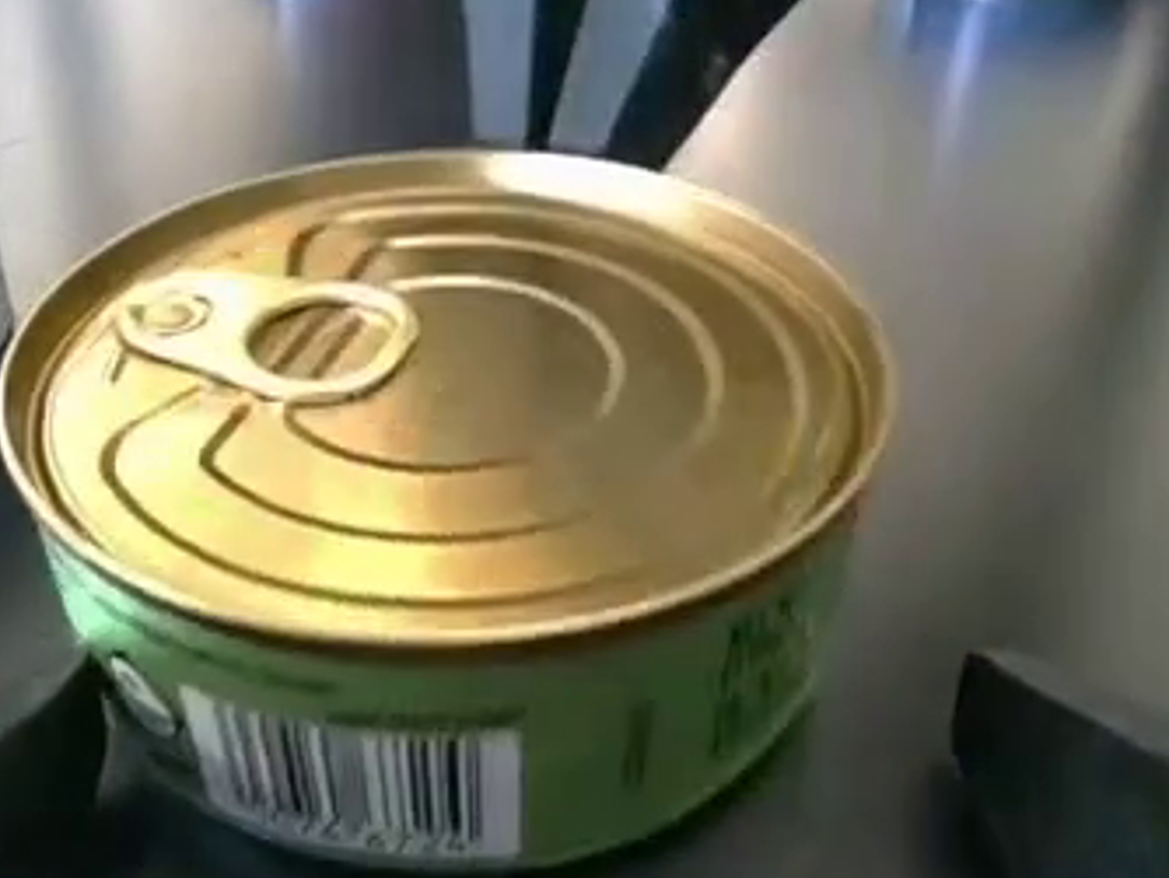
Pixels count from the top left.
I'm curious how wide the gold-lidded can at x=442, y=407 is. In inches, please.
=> 2.5 inches.
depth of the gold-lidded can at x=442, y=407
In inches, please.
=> 3.9 inches.
